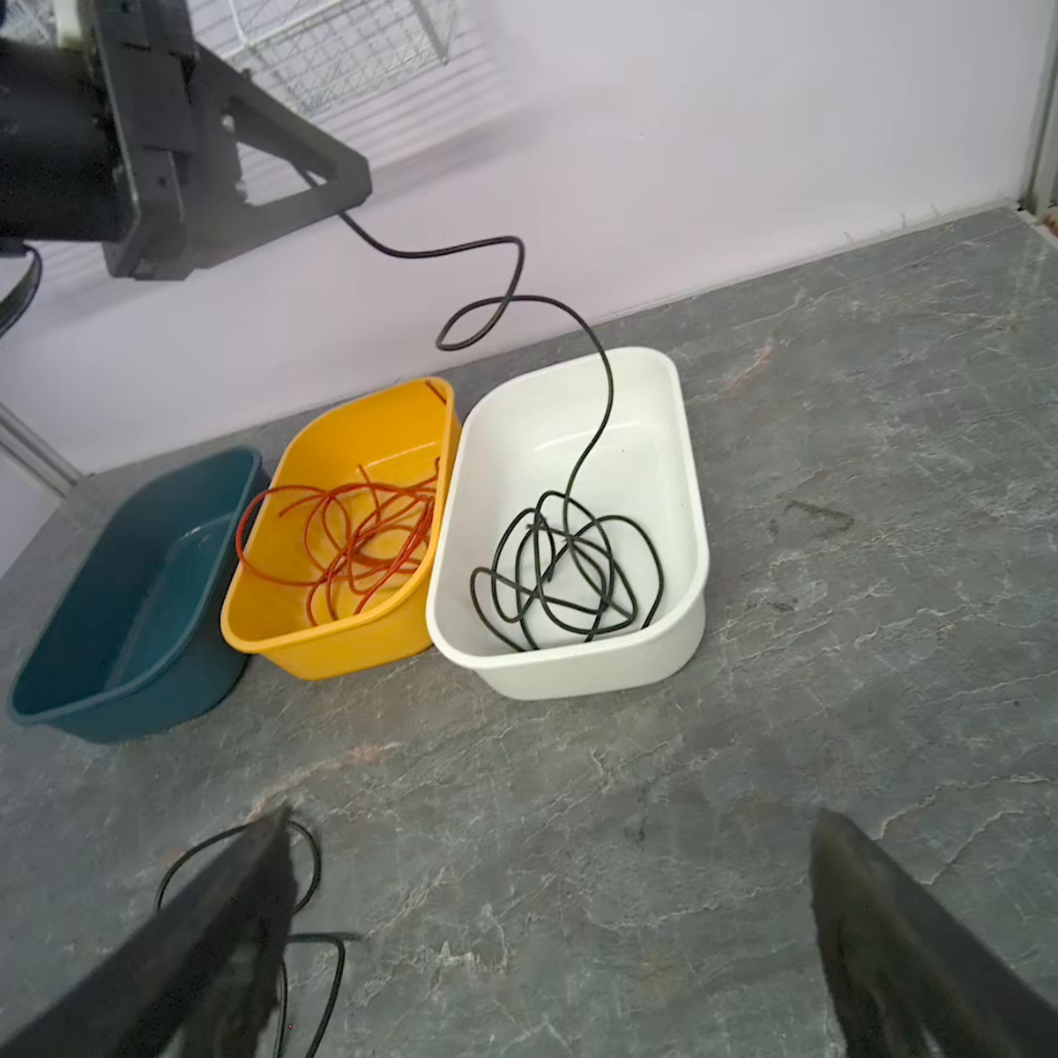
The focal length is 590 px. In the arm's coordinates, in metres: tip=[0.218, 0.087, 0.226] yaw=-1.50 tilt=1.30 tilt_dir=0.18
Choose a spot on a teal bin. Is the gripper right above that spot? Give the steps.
Teal bin: pixel (173, 663)
Going straight down, the gripper lands at: (734, 1040)
Offset right in the image ~ -0.319 m
Offset up in the image ~ 0.190 m
Image right, in the arm's axes = (cos(yaw), sin(yaw)) = (cos(-1.50), sin(-1.50)) = (0.071, -0.997)
Image up, in the arm's axes = (-sin(yaw), cos(yaw)) = (0.997, 0.071)
Move = offset right * image right + offset up * image up = -0.319 * (0.071, -0.997) + 0.190 * (0.997, 0.071) = (0.167, 0.332) m
New position = tip + move = (0.218, 0.087) + (0.167, 0.332) = (0.385, 0.419) m
Length of the move = sqrt(0.167**2 + 0.332**2) = 0.372 m
Lined up (within 0.02 m)? 0.372 >= 0.02, so no
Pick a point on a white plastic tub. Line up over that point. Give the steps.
White plastic tub: pixel (532, 424)
Going straight down, the gripper lands at: (734, 1040)
Offset right in the image ~ -0.073 m
Offset up in the image ~ 0.363 m
Image right, in the arm's axes = (cos(yaw), sin(yaw)) = (cos(-1.50), sin(-1.50)) = (0.071, -0.997)
Image up, in the arm's axes = (-sin(yaw), cos(yaw)) = (0.997, 0.071)
Move = offset right * image right + offset up * image up = -0.073 * (0.071, -0.997) + 0.363 * (0.997, 0.071) = (0.357, 0.099) m
New position = tip + move = (0.218, 0.087) + (0.357, 0.099) = (0.575, 0.186) m
Length of the move = sqrt(0.357**2 + 0.099**2) = 0.370 m
Already lined up (within 0.02 m)? 0.370 >= 0.02, so no
